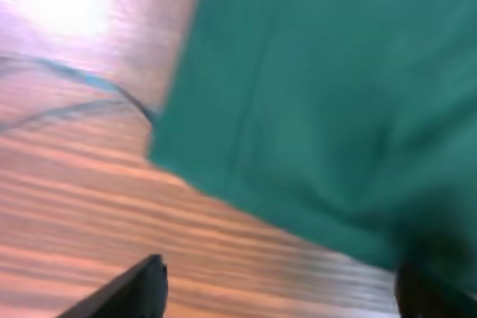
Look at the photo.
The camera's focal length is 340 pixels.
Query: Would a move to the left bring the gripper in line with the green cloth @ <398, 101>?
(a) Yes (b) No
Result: b
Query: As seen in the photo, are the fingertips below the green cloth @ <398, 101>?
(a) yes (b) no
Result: a
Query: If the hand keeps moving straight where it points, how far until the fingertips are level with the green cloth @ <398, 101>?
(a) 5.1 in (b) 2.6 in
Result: a
